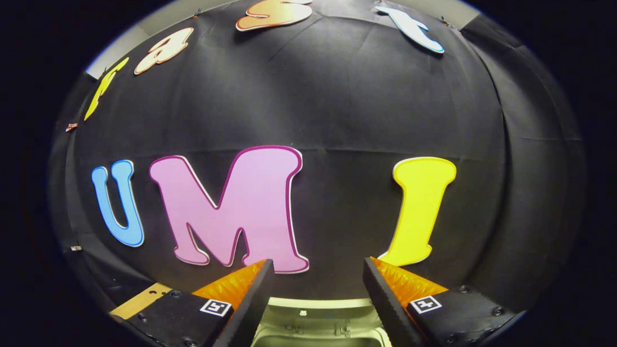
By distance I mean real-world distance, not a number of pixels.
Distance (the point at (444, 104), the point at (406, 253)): 14.8 in
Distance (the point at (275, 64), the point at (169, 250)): 21.3 in
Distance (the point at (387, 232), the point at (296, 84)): 14.0 in
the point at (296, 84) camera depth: 11.2 in
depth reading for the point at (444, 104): 10.9 in
